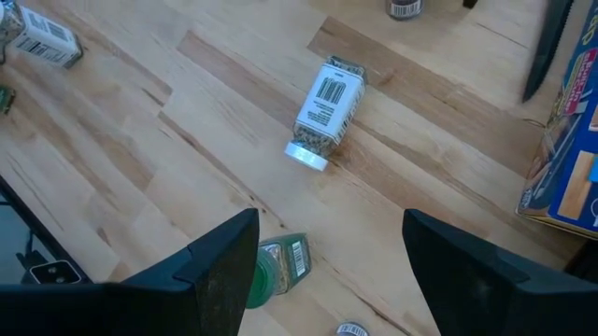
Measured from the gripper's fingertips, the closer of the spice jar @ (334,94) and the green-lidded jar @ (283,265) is the green-lidded jar.
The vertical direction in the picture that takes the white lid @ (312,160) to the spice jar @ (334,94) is up.
